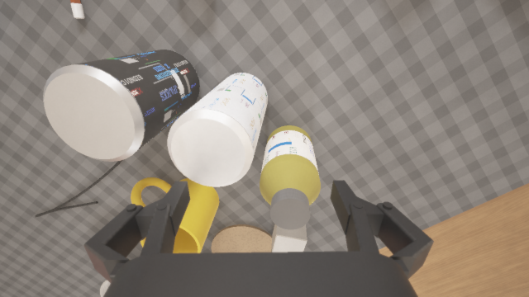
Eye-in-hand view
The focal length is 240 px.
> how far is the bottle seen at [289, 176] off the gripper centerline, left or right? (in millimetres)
right: 23 mm
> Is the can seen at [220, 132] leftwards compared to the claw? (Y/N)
Y
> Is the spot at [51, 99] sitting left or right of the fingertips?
left
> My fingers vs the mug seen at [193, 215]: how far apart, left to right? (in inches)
left: 2.9 in
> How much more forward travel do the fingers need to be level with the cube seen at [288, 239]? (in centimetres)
9.3 cm
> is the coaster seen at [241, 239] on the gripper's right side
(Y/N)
N
